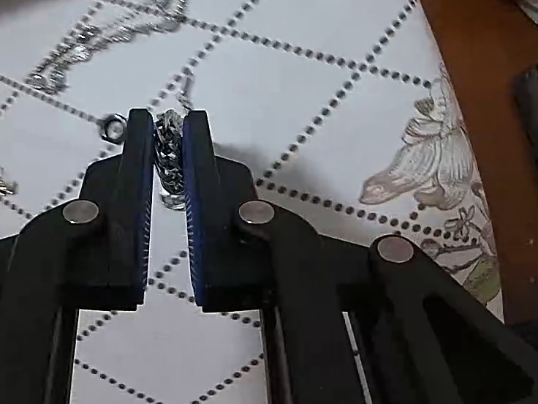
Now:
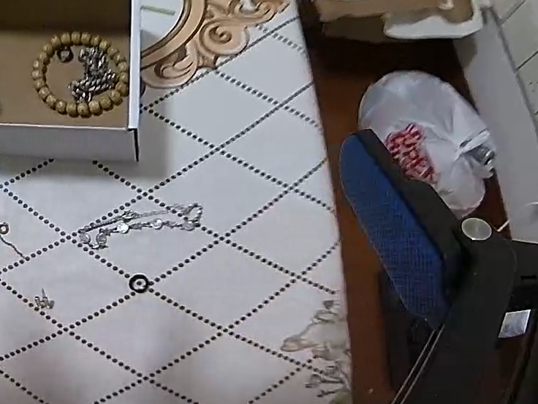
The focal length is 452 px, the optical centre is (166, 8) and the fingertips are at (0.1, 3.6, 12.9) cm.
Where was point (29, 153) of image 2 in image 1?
out of view
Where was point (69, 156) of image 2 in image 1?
out of view
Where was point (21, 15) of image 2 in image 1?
out of view
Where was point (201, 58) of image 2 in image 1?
out of view
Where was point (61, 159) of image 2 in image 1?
out of view
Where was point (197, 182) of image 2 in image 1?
out of view
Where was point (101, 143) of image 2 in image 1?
out of view
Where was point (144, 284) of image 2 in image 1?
[122, 129]
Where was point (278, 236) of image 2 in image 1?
[312, 9]
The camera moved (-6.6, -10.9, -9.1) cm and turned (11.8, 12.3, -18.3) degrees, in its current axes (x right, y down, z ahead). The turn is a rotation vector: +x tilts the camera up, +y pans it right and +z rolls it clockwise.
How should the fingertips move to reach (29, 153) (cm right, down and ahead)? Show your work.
Match in image 1: out of view, so can't triangulate
Depth ≈ 30.2 cm
Right of the camera ≈ -9.8 cm
Down from the camera ≈ 10.4 cm
Offset = (right, down, depth) - fingertips = (-9.8, 10.4, 30.2) - (0.1, 3.6, 12.9) = (-9.9, 6.8, 17.3) cm
Is that point where the fingertips would close? no
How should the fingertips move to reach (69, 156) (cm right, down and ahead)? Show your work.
Match in image 1: out of view, so can't triangulate
Depth ≈ 30.7 cm
Right of the camera ≈ -7.0 cm
Down from the camera ≈ 10.7 cm
Offset = (right, down, depth) - fingertips = (-7.0, 10.7, 30.7) - (0.1, 3.6, 12.9) = (-7.1, 7.1, 17.8) cm
Is that point where the fingertips would close? no
